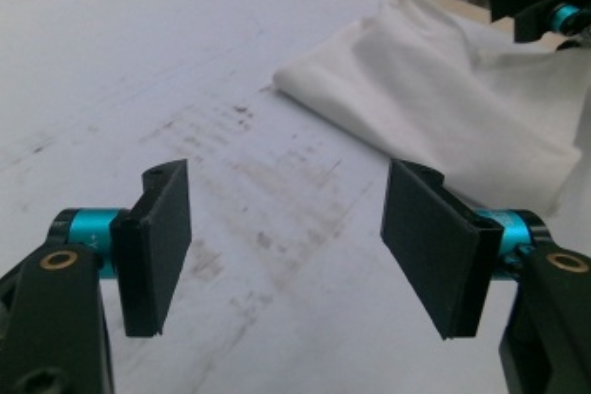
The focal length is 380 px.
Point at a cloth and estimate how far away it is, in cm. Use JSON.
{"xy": [452, 105], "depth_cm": 24.5}
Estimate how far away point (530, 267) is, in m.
0.068
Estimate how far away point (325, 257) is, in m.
0.185
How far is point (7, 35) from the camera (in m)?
0.296
